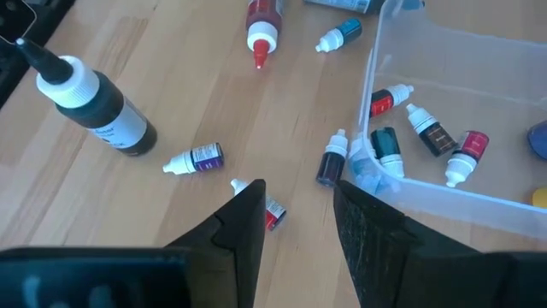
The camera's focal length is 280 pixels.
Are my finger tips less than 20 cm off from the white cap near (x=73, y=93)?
yes

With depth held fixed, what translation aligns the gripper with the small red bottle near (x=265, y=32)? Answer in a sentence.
The planar move that aligns the end effector with the small red bottle near (x=265, y=32) is 1.8 cm to the left and 7.0 cm up.

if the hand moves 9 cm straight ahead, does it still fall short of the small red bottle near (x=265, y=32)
yes

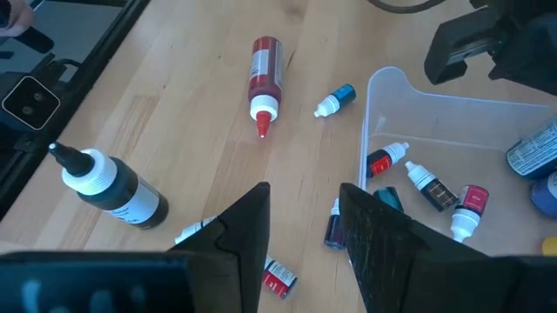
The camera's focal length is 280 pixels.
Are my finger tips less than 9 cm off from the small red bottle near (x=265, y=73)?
no

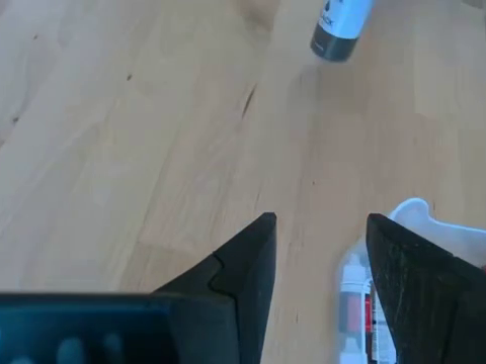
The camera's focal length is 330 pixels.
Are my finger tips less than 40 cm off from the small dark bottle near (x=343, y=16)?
yes

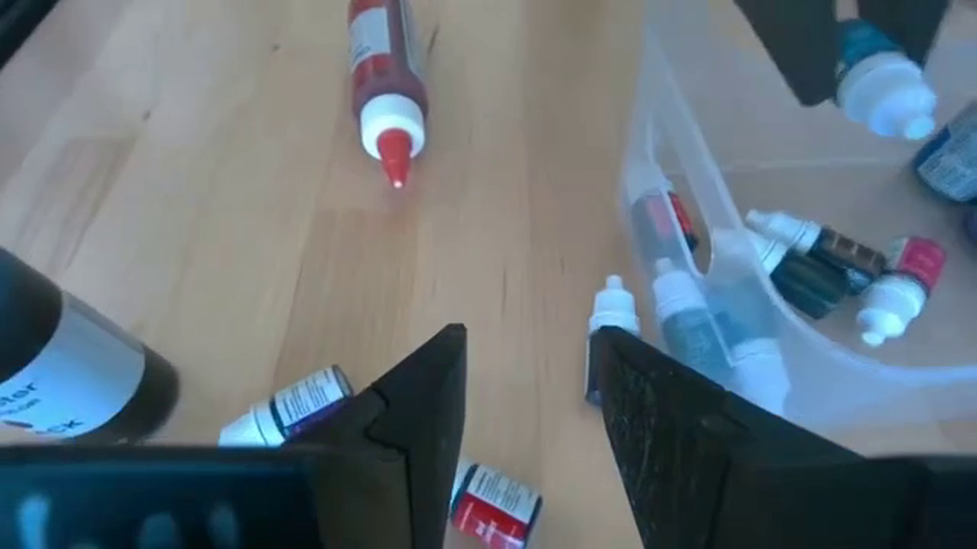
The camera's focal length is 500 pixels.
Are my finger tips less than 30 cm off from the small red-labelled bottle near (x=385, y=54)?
yes

